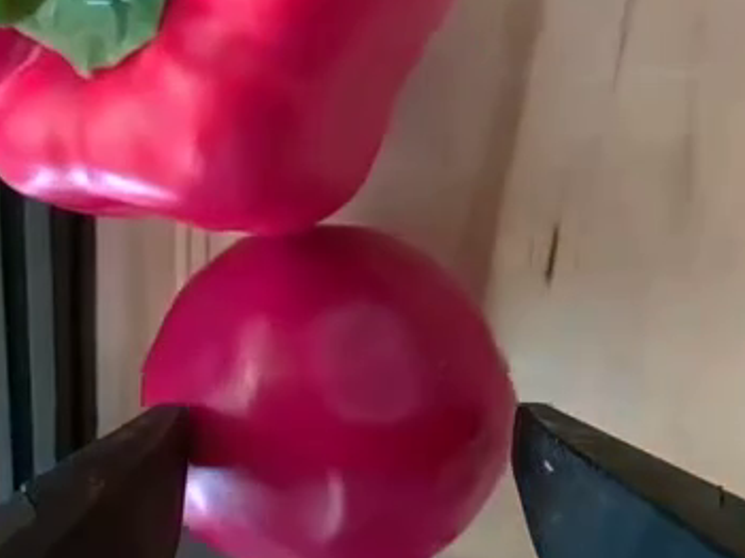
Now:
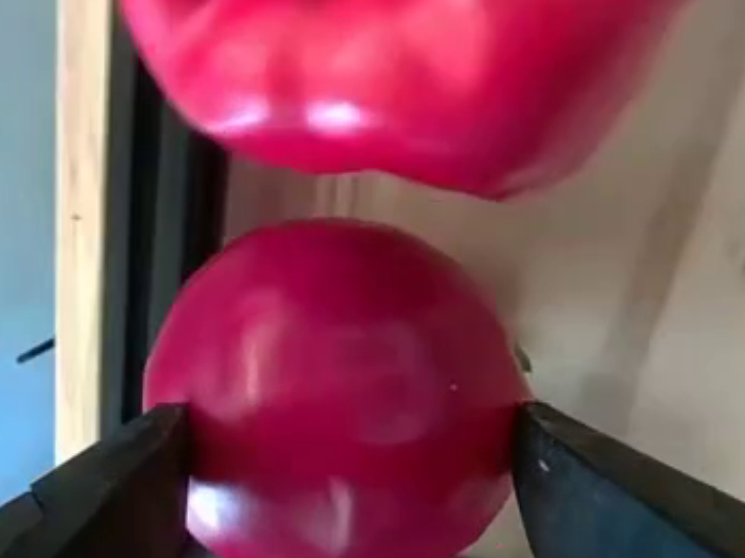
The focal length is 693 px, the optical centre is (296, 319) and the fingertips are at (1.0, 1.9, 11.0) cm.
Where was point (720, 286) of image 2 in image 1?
[525, 289]
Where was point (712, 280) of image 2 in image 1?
[517, 284]
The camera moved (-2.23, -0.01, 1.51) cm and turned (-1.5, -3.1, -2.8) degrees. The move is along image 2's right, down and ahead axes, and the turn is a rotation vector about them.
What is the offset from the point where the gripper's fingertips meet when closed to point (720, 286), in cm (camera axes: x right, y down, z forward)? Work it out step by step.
Same point in image 1: (525, 289)
Lens distortion: small
With the camera's turn undone = (525, 289) rotated by (1.5, 3.1, 2.8) degrees = (569, 282)
Parallax in x = 569 − 720 = -151 px
Pixels from centre = 569 − 296 = 273 px
Depth = (focal length × move right − pixels from centre × move ahead) / parallax = (693 × (-2.23) − 273 × 1.51) / (-151) = (-1545.39 − 412.23) / (-151) = -1957.62 / (-151) = 13.0 cm
Right of the camera = (x − centre x) × depth / focal length = (720 − 296) × 13.0 / 693 = 8.0 cm
Down from the camera = (y − centre y) × depth / focal length = (286 − 319) × 13.0 / 693 = -0.6 cm
Offset = (right, down, depth) − fingertips = (8.0, -0.6, 13.0) − (1.0, 1.9, 11.0) = (7.0, -2.5, 2.0) cm
Between the fingers? no
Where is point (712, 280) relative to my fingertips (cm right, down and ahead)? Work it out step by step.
Same point in image 1: (517, 284)
Lens distortion: small
With the camera's turn undone = (517, 284) rotated by (1.5, 3.1, 2.8) degrees = (561, 277)
Parallax in x = 561 − 712 = -151 px
Pixels from centre = 561 − 296 = 265 px
Depth = (focal length × move right − pixels from centre × move ahead) / parallax = (693 × (-2.23) − 265 × 1.51) / (-151) = (-1545.39 − 400.15) / (-151) = -1945.54 / (-151) = 12.9 cm
Right of the camera = (x − centre x) × depth / focal length = (712 − 296) × 12.9 / 693 = 7.7 cm
Down from the camera = (y − centre y) × depth / focal length = (280 − 319) × 12.9 / 693 = -0.7 cm
Offset = (right, down, depth) − fingertips = (7.7, -0.7, 12.9) − (1.0, 1.9, 11.0) = (6.7, -2.6, 1.9) cm
Between the fingers? no
